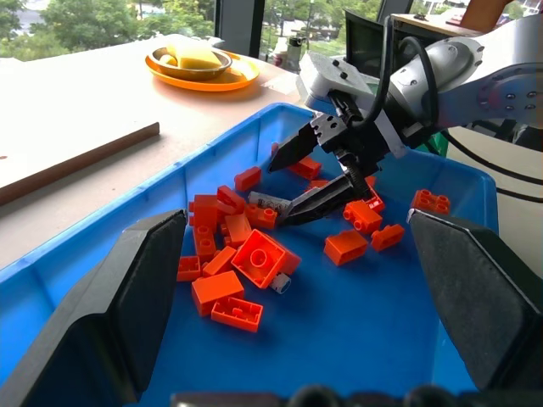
Between the spot at (x=382, y=138) and the spot at (x=243, y=135), the one closer to the camera is the spot at (x=382, y=138).
Between the spot at (x=452, y=308) and the spot at (x=214, y=96), the one closer to the camera is the spot at (x=452, y=308).
Between the spot at (x=15, y=199) and the spot at (x=411, y=69), the one closer to the camera is the spot at (x=411, y=69).
